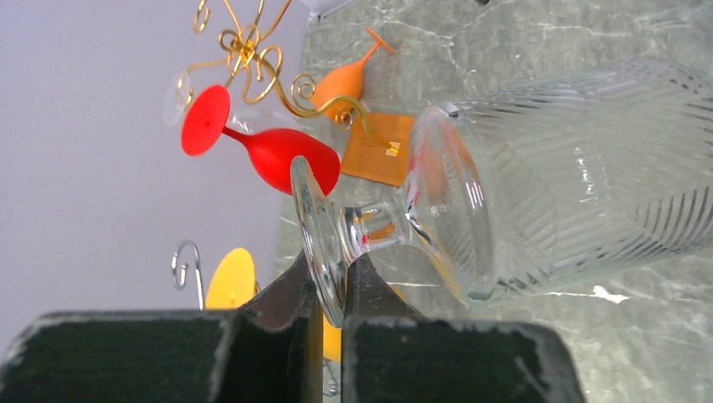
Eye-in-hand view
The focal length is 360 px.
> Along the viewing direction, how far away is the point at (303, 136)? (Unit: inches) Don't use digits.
seventeen inches
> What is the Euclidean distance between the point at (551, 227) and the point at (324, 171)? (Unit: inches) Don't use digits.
fourteen inches
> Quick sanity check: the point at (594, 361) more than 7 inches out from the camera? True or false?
true
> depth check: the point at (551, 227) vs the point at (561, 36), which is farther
the point at (561, 36)
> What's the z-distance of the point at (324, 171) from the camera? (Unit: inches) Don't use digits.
seventeen inches
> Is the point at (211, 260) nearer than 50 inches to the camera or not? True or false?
true
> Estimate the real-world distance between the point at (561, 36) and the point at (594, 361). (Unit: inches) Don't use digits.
seventeen inches
